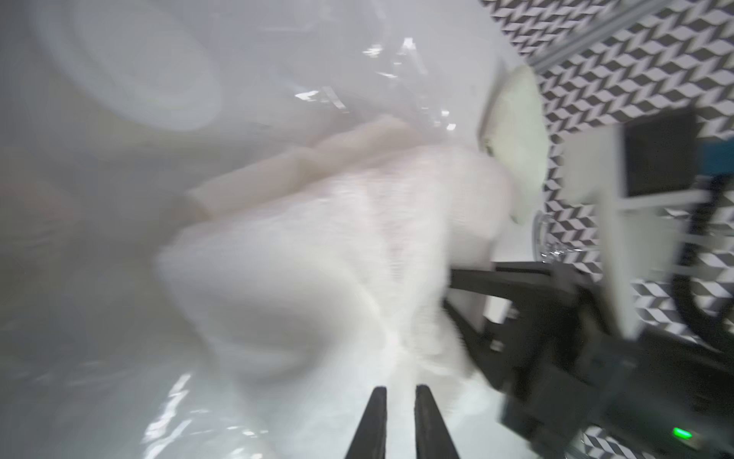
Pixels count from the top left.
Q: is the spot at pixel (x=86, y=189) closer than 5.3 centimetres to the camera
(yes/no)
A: no
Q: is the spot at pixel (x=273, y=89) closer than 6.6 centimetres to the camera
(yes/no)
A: no
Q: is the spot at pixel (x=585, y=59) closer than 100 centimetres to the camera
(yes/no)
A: yes
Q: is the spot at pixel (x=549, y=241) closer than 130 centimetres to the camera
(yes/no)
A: yes
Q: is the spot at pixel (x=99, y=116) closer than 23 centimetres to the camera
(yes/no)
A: yes
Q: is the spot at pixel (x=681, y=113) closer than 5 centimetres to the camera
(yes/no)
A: no
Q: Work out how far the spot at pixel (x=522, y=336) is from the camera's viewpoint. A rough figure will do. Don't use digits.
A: thirteen centimetres
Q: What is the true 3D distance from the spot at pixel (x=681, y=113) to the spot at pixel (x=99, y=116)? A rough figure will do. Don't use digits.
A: twenty-three centimetres
